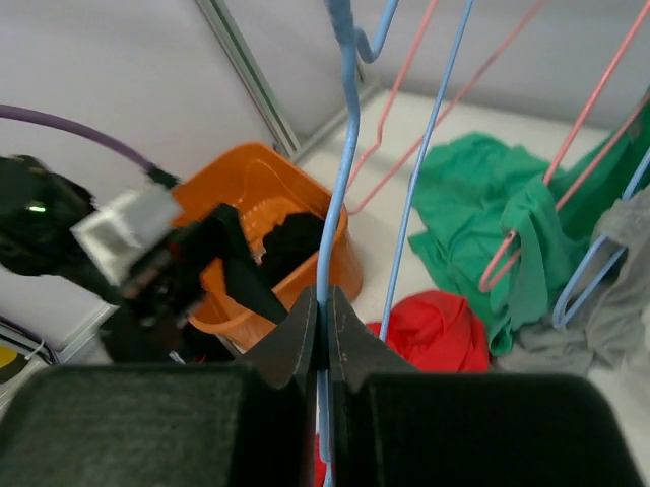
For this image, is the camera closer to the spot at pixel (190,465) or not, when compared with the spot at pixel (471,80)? yes
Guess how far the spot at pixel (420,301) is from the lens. 508 mm
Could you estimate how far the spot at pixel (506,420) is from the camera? 31 mm
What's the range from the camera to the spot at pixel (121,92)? 735 mm
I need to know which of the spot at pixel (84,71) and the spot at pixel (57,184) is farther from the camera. the spot at pixel (84,71)
